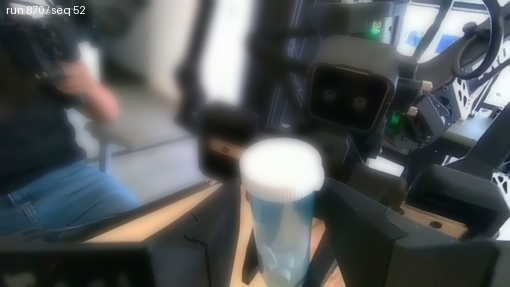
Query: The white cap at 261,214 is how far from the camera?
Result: 95 millimetres
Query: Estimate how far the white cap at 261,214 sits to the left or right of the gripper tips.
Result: left by 10 millimetres
